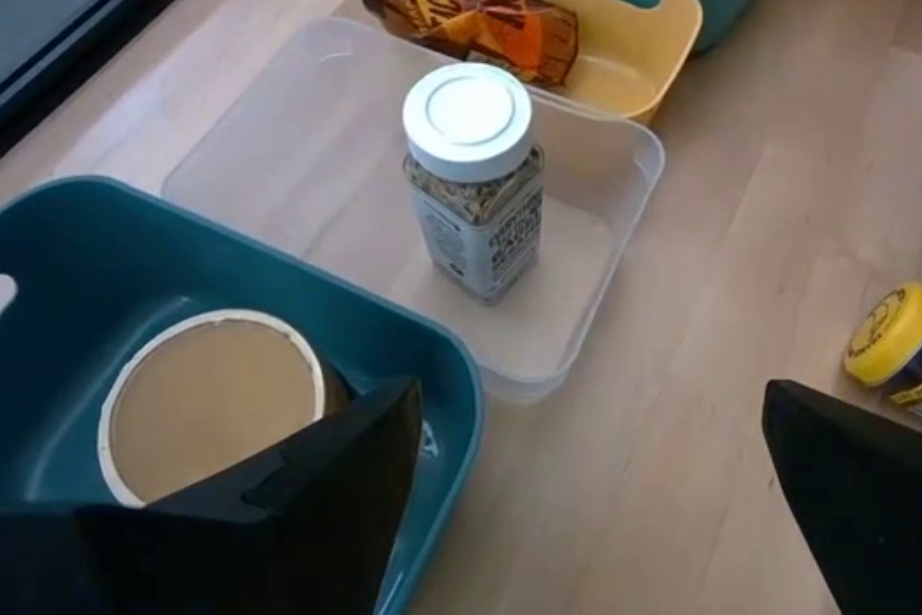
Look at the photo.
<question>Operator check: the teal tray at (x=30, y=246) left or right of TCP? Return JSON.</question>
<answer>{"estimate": "left"}</answer>
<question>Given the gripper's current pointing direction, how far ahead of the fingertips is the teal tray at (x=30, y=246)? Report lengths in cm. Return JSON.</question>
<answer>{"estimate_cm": 12.3}</answer>
